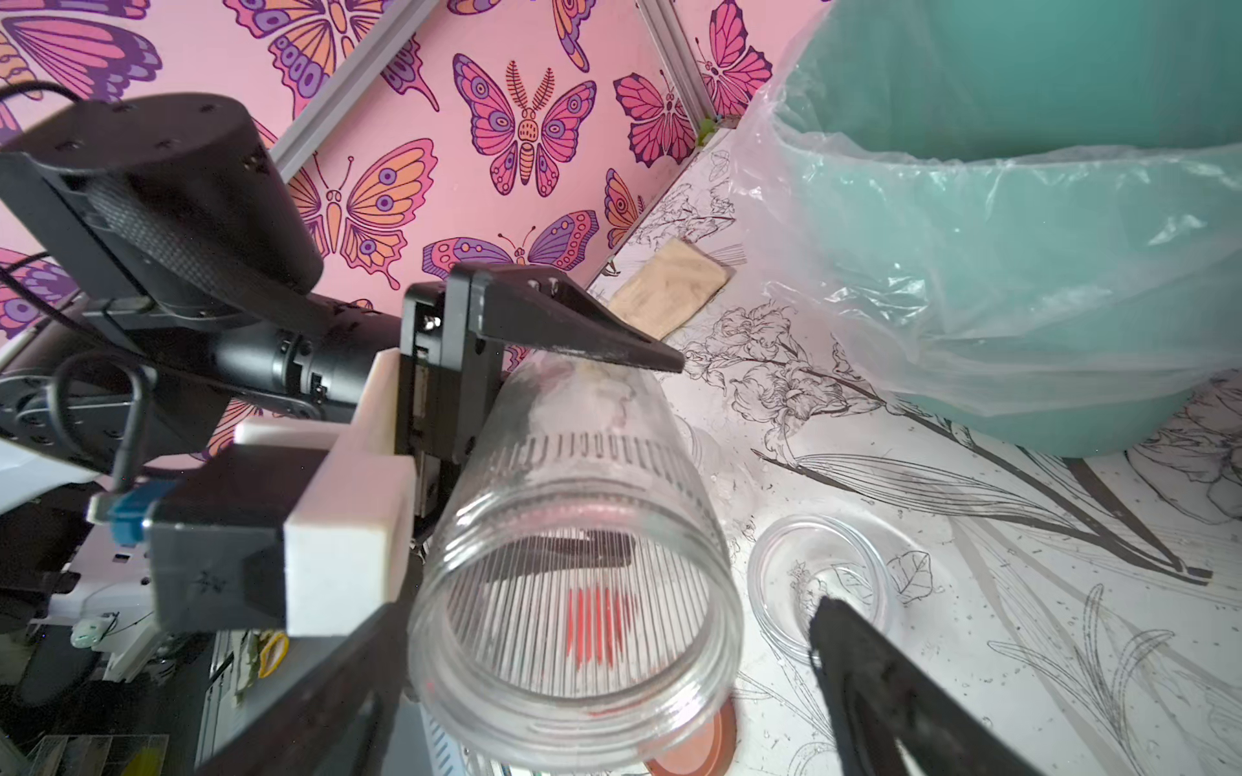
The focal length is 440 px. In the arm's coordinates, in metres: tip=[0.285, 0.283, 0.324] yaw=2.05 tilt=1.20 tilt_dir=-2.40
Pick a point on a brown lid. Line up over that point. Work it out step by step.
Brown lid: pixel (718, 736)
Going straight down, the gripper lands at: (666, 647)
Offset right in the image: about -0.096 m (measured parallel to the ground, though from here the point appears right of the landing spot)
Offset up in the image: about -0.014 m
Image right, in the arm's axes = (cos(yaw), sin(yaw)) = (cos(2.05), sin(2.05)) = (-0.461, 0.887)
Image up, in the arm's axes = (-sin(yaw), cos(yaw)) = (-0.887, -0.461)
Move = offset right * image right + offset up * image up = -0.096 * (-0.461, 0.887) + (-0.014) * (-0.887, -0.461) = (0.057, -0.079) m
Goal = tip + move = (0.285, 0.283) + (0.057, -0.079) = (0.342, 0.204) m
Distance to move = sqrt(0.057^2 + (-0.079)^2) = 0.097 m
Lined up before moving (within 0.02 m)? 0.097 >= 0.02, so no
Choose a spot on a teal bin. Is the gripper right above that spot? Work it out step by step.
Teal bin: pixel (1080, 246)
Going straight down, the gripper lands at: (666, 647)
Offset right in the image: about 0.141 m
Offset up in the image: about 0.109 m
Image right, in the arm's axes = (cos(yaw), sin(yaw)) = (cos(2.05), sin(2.05)) = (-0.461, 0.887)
Image up, in the arm's axes = (-sin(yaw), cos(yaw)) = (-0.887, -0.461)
Move = offset right * image right + offset up * image up = 0.141 * (-0.461, 0.887) + 0.109 * (-0.887, -0.461) = (-0.162, 0.075) m
Goal = tip + move = (0.285, 0.283) + (-0.162, 0.075) = (0.123, 0.358) m
Distance to move = sqrt((-0.162)^2 + 0.075^2) = 0.179 m
Lined up (within 0.02 m)? 0.179 >= 0.02, so no
